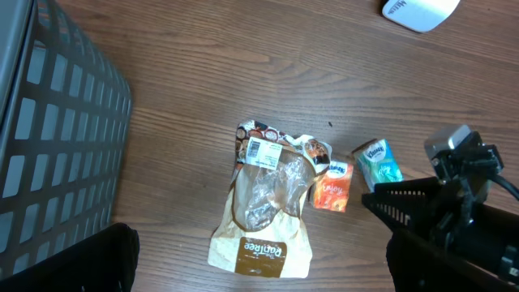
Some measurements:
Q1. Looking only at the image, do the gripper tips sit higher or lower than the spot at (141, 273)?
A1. Higher

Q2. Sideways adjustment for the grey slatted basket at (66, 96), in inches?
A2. 6.0 inches left

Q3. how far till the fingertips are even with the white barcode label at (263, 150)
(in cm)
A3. Approx. 26.9 centimetres

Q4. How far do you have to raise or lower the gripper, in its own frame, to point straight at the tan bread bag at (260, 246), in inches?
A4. 8.6 inches down

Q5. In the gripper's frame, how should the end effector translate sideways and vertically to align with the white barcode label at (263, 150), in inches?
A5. 0.2 inches right, 3.9 inches down

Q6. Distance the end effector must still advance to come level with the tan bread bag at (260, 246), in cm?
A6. Approx. 20.3 centimetres

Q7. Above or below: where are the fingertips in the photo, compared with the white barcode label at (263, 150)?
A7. Below

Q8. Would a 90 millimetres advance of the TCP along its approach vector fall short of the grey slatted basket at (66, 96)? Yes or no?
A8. Yes

